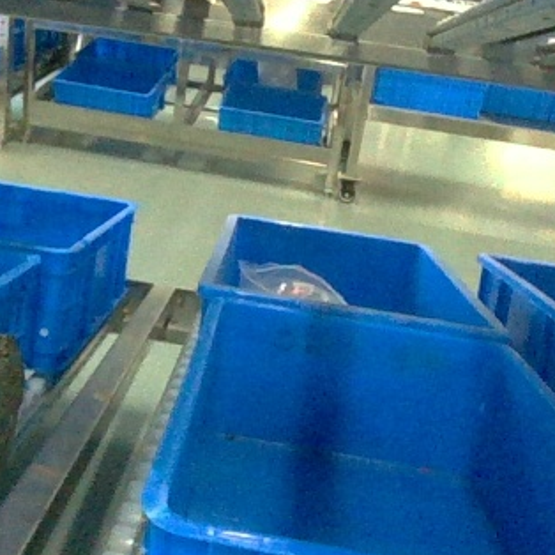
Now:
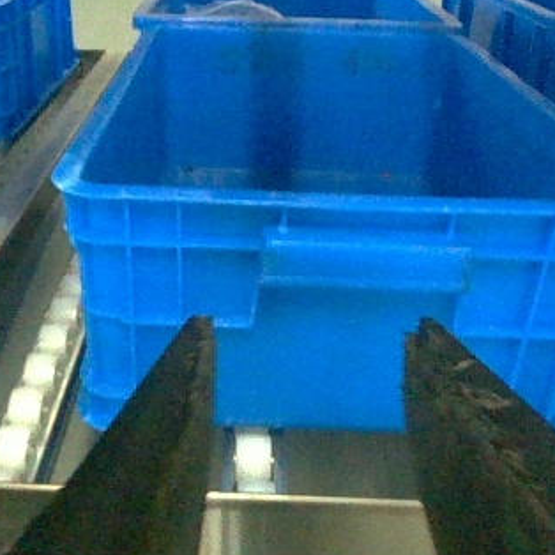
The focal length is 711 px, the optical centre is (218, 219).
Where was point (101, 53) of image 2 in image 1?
[149, 287]
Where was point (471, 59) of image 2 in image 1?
[521, 377]
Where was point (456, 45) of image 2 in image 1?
[506, 357]
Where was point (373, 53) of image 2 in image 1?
[423, 350]
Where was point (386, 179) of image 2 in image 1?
[425, 472]
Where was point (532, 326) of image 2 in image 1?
out of view
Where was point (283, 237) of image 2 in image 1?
out of view
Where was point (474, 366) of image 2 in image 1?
on the gripper
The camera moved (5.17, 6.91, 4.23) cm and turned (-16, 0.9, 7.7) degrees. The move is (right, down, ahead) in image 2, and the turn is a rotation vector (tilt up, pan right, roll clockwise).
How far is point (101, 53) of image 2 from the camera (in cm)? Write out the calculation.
Same point in image 1: (149, 287)
Lens distortion: small
Corrected for the turn = (149, 287) rotated by (16, -0.9, -7.7) degrees = (133, 97)
Parallax in y = 97 - 53 = 44 px
Pixels from centre = 97 - 219 = -122 px
Depth = (focal length * move down - pixels from centre * move ahead) / parallax = (711 * 6.91 - (-122) * 4.23) / 44 = (4913.01 - (-516.06)) / 44 = 5429.07 / 44 = 123.4 cm
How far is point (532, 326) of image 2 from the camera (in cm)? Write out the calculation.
Same point in image 1: out of view, so can't triangulate
Depth by eye ≈ 38.5 cm
